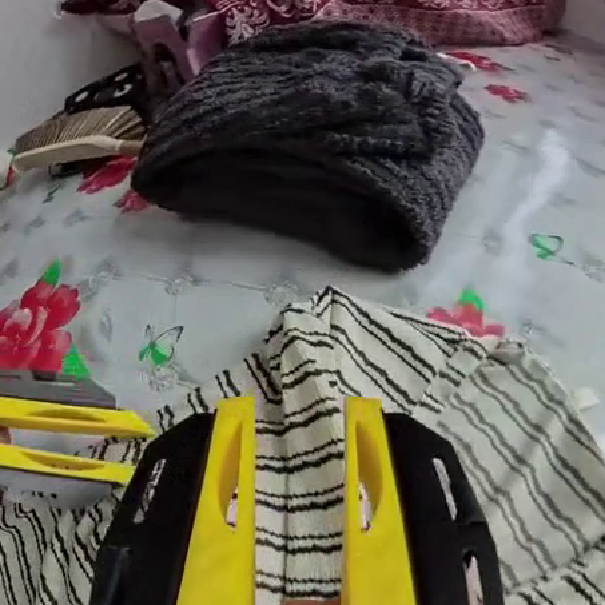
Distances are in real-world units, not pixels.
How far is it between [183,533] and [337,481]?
165 mm

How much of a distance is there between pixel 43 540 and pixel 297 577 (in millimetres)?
215

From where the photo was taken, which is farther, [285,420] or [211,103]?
[211,103]

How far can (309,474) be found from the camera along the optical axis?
0.721 feet

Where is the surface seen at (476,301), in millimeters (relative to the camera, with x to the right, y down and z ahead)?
(147, -7, 306)

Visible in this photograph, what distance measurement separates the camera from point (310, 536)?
0.640 ft

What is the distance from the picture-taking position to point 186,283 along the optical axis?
36.3 centimetres

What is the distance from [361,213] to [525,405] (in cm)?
20.1

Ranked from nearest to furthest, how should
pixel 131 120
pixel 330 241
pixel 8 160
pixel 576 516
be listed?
pixel 576 516 → pixel 330 241 → pixel 131 120 → pixel 8 160

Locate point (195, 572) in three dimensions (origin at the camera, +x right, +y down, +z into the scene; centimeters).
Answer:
(-2.0, 5.0, 5.6)

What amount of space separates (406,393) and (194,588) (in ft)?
0.728

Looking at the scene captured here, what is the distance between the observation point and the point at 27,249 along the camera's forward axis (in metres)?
0.491

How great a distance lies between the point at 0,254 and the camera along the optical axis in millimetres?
512

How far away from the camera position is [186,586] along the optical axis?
0.052 metres

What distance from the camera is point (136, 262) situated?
40.1 centimetres

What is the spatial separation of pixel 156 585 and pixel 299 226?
0.329 meters

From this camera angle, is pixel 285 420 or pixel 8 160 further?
pixel 8 160

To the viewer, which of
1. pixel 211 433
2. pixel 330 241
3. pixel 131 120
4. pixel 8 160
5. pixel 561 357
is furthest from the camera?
pixel 8 160

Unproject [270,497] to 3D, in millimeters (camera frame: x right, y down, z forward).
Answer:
(-20, 121, 212)

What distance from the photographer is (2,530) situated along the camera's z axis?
21.8 centimetres

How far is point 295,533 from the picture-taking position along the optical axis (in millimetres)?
197

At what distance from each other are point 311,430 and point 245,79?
1.071 feet
